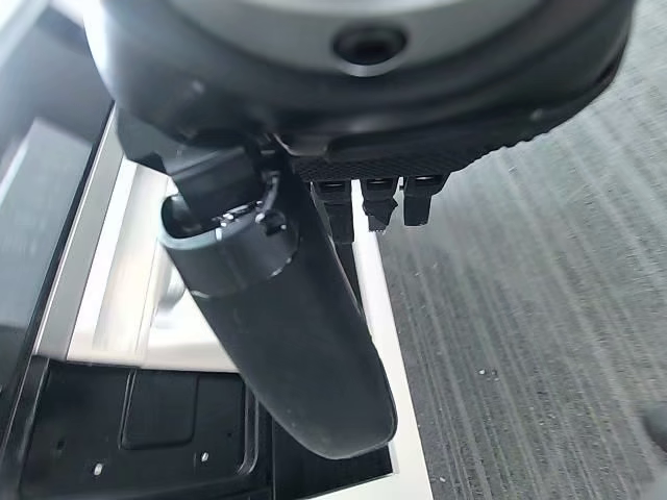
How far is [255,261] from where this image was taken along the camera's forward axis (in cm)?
6.8

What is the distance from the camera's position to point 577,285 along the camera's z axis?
53.9 cm

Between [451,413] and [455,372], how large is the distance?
0.248 feet

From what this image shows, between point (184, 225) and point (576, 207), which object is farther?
point (576, 207)

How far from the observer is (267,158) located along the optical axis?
6.6 centimetres

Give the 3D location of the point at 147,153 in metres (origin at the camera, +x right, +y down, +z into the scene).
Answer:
(-0.036, -0.021, 0.062)

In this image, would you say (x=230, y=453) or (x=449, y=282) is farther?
(x=449, y=282)

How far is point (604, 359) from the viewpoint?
486 millimetres

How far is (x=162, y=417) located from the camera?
31.2cm

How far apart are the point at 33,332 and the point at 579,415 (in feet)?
2.27

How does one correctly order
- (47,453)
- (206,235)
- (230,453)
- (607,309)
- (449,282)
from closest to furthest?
(206,235)
(47,453)
(230,453)
(607,309)
(449,282)

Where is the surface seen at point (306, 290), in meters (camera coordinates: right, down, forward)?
(-0.006, 0.007, 0.076)

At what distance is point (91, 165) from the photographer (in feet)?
1.10

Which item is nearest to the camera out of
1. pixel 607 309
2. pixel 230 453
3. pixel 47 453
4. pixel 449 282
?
pixel 47 453

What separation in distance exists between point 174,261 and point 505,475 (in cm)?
66.1

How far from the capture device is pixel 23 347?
250 millimetres

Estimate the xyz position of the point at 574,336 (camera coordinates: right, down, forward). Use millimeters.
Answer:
(400, 127, 520)

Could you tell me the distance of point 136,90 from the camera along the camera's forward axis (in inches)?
2.05

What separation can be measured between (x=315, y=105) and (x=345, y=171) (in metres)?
0.02

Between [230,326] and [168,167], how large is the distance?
3.7 centimetres

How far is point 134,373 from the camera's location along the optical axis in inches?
12.29

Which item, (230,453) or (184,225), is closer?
(184,225)

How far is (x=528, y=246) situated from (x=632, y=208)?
0.523ft
